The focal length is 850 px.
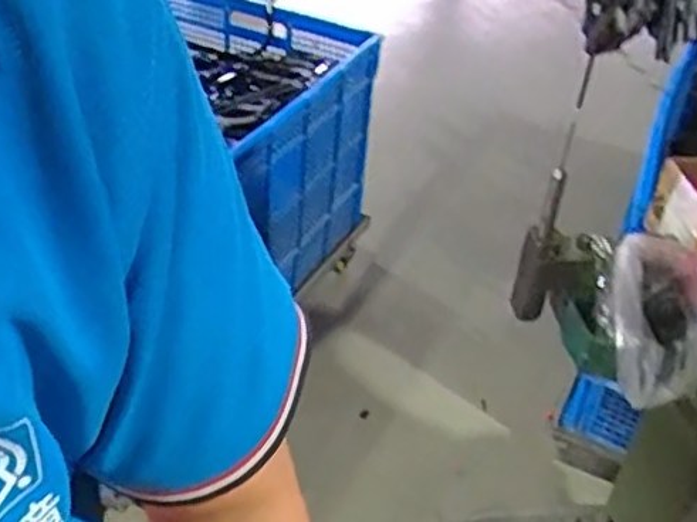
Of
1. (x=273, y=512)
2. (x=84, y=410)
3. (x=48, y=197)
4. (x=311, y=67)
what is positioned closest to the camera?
(x=48, y=197)

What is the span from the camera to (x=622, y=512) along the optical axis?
55.22 inches

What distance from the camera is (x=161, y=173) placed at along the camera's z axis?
22.2 centimetres

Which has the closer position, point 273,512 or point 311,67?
point 273,512

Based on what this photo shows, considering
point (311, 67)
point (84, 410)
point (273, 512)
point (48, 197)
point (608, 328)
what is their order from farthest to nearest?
point (311, 67) → point (608, 328) → point (273, 512) → point (84, 410) → point (48, 197)

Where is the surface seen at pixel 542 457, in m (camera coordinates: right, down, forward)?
(0.404, 0.409, 1.769)

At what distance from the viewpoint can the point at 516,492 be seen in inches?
67.00

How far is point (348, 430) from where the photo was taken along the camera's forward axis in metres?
1.847

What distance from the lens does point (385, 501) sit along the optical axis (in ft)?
5.821

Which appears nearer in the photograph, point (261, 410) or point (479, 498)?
point (261, 410)

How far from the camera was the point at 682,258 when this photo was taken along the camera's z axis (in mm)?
925

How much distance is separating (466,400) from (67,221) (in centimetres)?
177.5

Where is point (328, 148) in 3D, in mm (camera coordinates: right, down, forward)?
(-48, -270, 2029)

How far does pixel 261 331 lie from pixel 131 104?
111 millimetres

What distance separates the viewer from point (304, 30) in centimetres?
192.1

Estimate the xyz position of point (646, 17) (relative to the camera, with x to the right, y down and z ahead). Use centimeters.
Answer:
(23.1, -18.8, 65.9)

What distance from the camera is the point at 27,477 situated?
218mm

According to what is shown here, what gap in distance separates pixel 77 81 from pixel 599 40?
655mm

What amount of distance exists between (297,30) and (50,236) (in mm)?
1804

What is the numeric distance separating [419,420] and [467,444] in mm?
124

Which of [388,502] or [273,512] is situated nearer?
[273,512]

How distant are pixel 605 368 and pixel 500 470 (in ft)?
2.904

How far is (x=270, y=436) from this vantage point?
314mm
